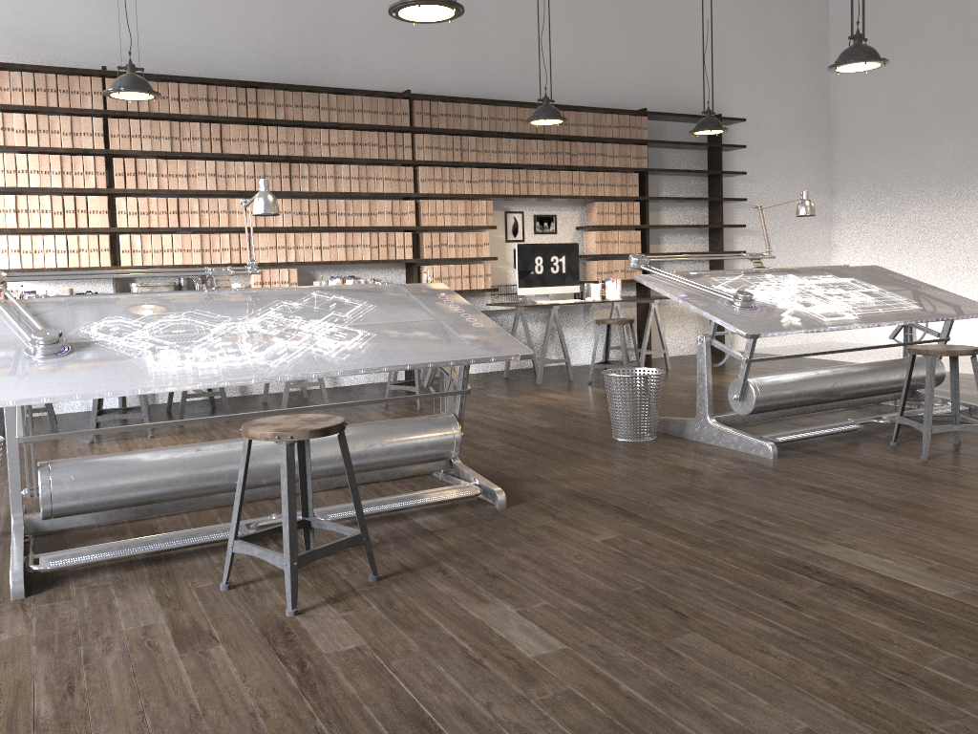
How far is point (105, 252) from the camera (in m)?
6.008
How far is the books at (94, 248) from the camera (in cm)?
601.1
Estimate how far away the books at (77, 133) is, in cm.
592.9
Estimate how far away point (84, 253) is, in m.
5.944
